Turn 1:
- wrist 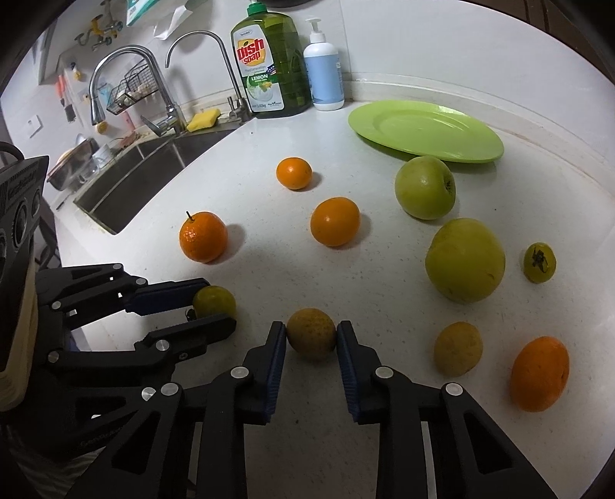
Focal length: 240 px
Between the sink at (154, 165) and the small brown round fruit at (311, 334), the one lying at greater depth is the sink.
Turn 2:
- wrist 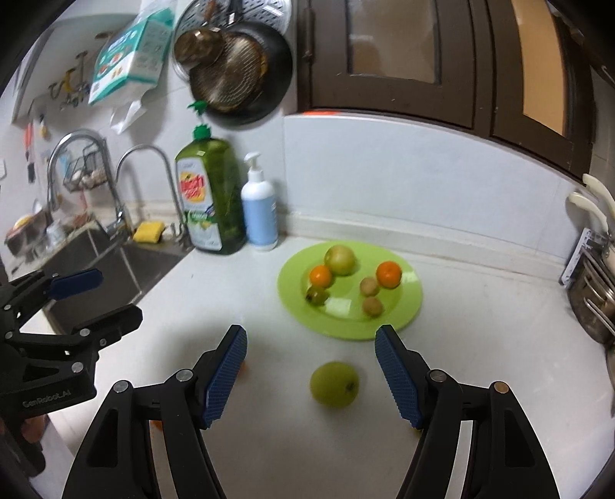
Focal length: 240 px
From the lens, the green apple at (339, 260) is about 36 cm away.
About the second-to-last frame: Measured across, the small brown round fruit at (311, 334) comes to 3 cm.
